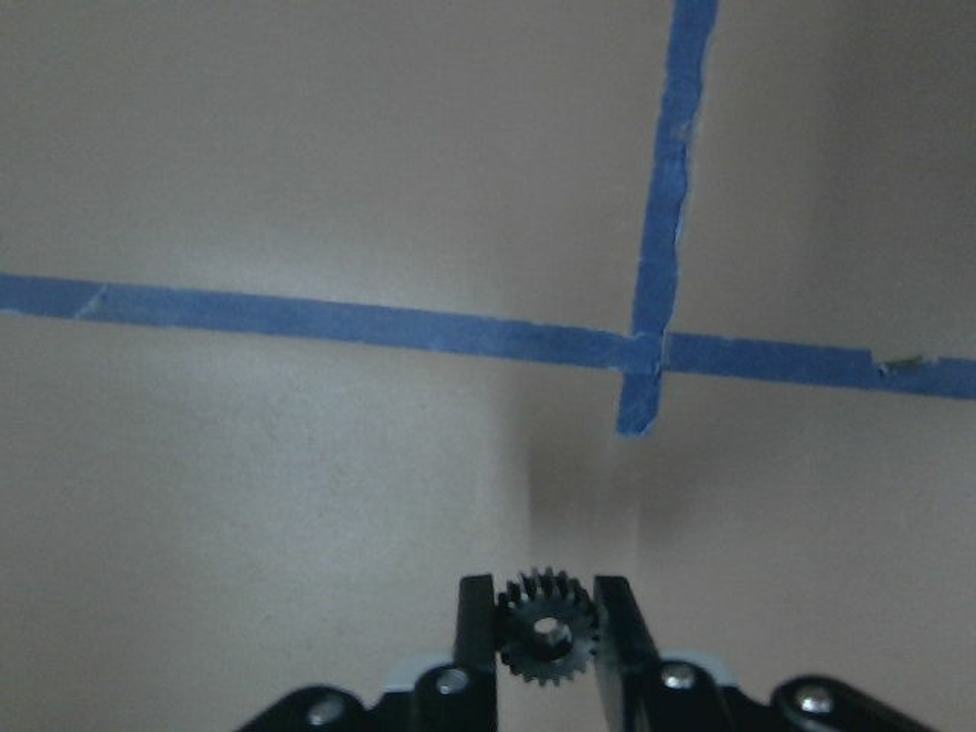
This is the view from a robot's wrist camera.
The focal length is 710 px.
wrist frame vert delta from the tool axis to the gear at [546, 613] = 0.7 cm up
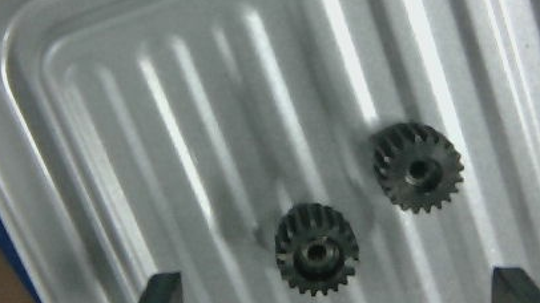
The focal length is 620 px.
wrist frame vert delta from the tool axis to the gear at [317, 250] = 0.9 cm up
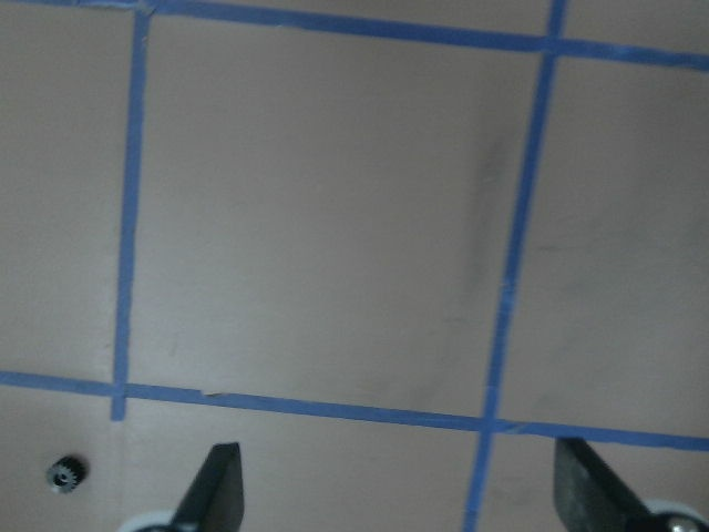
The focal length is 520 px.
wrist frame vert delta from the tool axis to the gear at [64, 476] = 11.7 cm down
